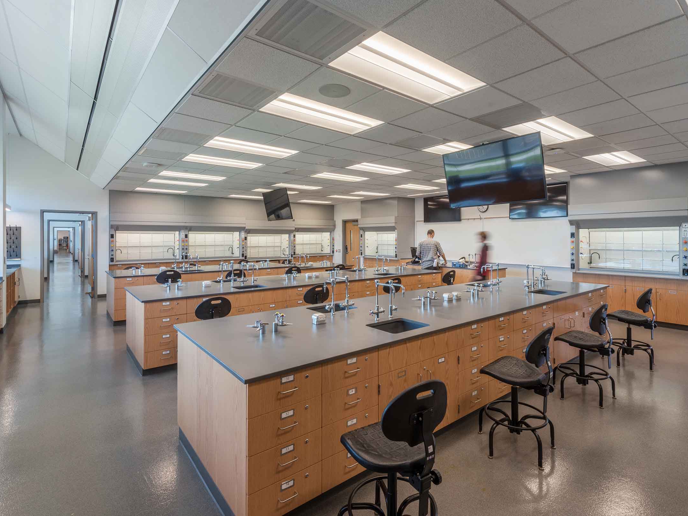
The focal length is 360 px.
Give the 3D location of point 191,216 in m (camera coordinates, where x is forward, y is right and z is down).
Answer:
(10.44, -4.32, -1.18)

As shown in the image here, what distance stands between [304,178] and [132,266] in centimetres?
562

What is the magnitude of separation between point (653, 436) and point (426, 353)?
6.43 feet

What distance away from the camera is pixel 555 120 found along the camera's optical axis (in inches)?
154

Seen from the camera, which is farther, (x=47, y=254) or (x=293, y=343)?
(x=47, y=254)

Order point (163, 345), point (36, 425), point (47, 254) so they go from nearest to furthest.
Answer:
point (36, 425) → point (163, 345) → point (47, 254)

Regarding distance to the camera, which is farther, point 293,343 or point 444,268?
point 444,268

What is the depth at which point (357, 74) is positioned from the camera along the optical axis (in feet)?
9.39

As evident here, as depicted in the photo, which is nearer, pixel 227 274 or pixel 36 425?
pixel 36 425

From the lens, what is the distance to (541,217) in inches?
318

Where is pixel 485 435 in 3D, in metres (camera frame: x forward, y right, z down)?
(2.80, 1.14, 1.42)

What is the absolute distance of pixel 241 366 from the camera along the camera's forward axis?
1.92 metres

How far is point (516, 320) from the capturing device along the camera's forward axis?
3.47 metres

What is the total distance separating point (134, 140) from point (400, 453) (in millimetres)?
5030

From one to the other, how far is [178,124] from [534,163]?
12.8 feet

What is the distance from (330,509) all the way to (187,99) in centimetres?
344

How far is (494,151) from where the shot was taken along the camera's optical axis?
13.2ft

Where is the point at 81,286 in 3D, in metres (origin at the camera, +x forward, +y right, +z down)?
(11.91, -8.39, 0.91)

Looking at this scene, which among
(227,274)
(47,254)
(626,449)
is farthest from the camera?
(47,254)

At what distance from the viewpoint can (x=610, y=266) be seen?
274 inches

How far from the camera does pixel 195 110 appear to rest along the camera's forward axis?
3.63 metres

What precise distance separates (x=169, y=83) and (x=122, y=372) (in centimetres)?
323

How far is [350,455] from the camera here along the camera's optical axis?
1867 mm
